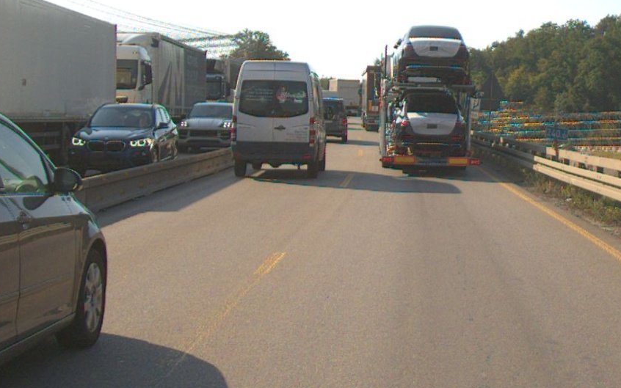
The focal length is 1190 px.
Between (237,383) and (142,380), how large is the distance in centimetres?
53

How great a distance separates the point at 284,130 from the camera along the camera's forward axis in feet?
87.9

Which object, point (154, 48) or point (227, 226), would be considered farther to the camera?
point (154, 48)

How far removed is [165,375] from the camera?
715 cm

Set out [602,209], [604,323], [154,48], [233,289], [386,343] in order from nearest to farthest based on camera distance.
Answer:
[386,343] < [604,323] < [233,289] < [602,209] < [154,48]

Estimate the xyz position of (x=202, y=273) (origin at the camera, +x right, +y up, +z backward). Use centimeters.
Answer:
(-99, -71, -1136)

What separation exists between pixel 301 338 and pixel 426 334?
878 millimetres

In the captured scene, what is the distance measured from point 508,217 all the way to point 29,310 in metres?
11.8

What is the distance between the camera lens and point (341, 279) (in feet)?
36.0

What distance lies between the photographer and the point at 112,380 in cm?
698

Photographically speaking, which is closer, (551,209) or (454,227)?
(454,227)

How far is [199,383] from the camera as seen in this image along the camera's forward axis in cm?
691

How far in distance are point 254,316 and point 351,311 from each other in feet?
2.46

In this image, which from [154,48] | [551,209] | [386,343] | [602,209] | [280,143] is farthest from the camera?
[154,48]

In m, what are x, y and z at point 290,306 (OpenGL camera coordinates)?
(-0.15, -0.83, -9.37)

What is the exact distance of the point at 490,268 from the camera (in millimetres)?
11753

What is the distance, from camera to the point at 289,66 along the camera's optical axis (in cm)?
2686

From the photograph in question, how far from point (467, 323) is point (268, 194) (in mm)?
13831

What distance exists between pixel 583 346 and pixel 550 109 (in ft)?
57.0

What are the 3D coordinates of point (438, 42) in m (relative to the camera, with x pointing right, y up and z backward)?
(3.20, 3.64, -29.59)

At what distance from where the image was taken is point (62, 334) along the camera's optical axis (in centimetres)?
734

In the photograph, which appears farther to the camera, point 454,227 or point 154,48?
point 154,48

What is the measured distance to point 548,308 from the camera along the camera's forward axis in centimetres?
926
